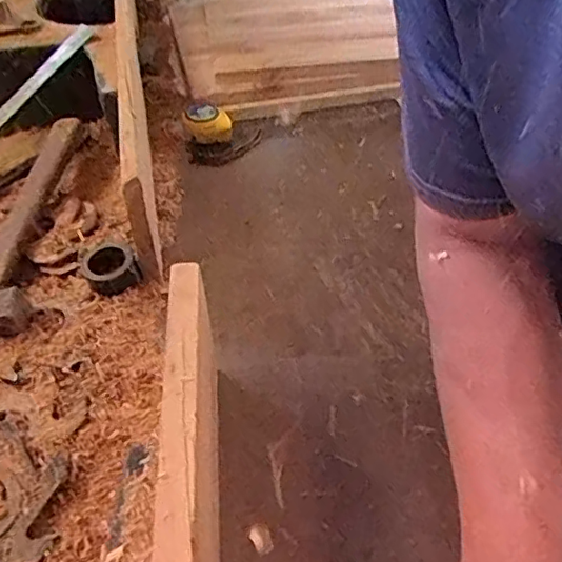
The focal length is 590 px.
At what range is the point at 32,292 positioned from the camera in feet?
1.752

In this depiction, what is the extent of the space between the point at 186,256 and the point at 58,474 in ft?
0.799

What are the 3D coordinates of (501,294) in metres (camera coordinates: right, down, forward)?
(0.137, 0.008, 0.366)

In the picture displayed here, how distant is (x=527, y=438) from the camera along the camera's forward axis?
34.4cm

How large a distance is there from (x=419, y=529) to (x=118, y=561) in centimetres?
21.1

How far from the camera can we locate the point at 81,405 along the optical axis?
0.457 metres

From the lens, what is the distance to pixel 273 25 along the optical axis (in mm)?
839

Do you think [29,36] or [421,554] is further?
[29,36]

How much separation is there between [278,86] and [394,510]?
21.67 inches

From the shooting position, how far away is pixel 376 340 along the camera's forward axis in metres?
0.508

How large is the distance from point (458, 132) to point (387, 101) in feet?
1.465

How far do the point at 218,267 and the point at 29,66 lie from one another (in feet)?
1.146

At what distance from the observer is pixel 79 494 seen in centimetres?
41.2

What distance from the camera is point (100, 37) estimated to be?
66.0 centimetres

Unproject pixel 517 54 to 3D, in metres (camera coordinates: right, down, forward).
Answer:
(0.101, -0.097, 0.253)

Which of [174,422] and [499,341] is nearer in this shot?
[174,422]

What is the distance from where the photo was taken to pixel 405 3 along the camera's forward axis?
307 mm

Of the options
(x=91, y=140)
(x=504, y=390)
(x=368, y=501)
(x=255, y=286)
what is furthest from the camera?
(x=91, y=140)

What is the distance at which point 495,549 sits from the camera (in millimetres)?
327

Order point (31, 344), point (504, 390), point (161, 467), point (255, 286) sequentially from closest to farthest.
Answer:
point (161, 467) < point (504, 390) < point (31, 344) < point (255, 286)

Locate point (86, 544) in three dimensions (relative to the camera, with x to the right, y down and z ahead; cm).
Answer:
(-12.9, 17.5, 38.8)

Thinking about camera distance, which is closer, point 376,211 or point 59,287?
point 59,287
